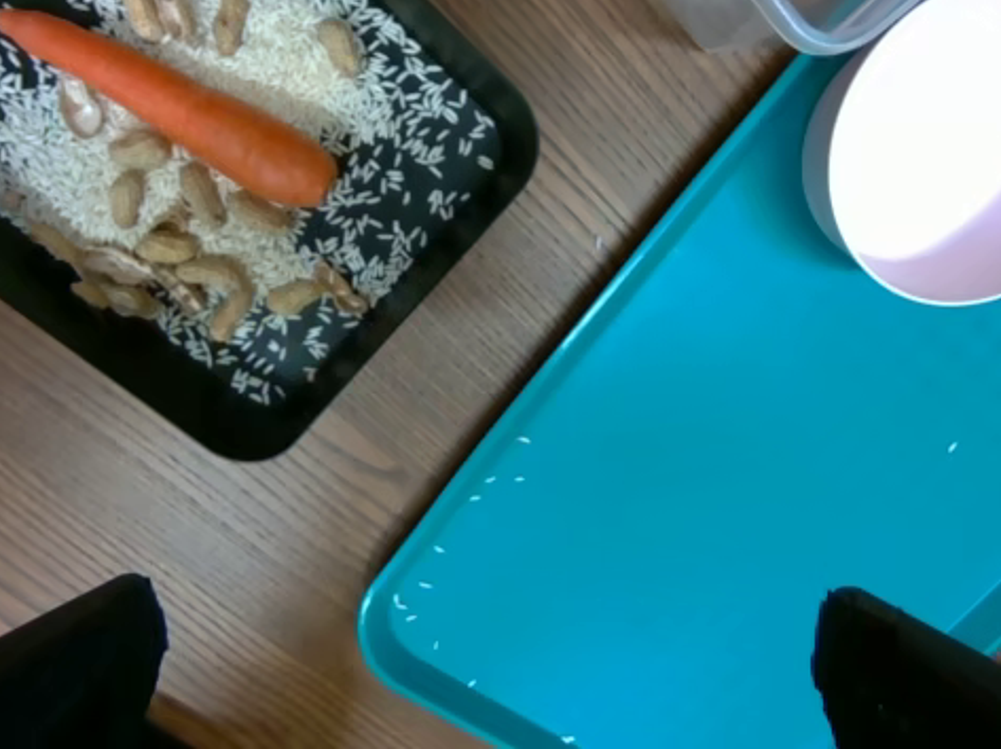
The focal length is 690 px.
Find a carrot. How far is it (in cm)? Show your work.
Pixel: (261, 153)
Opposite edges: (151, 125), (178, 72)
Apparent size = √((178 - 151)² + (125 - 72)²) = 59 px
True size ≈ 2.2 cm
Depth = focal length × true size / apparent size = 690 × 2.2 / 59 = 25.7 cm
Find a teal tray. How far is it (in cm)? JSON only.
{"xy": [788, 434], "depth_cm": 33.9}
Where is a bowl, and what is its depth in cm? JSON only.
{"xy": [976, 125], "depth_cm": 28.7}
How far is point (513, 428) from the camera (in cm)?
32.7
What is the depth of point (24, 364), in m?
0.307
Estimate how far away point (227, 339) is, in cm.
30.2
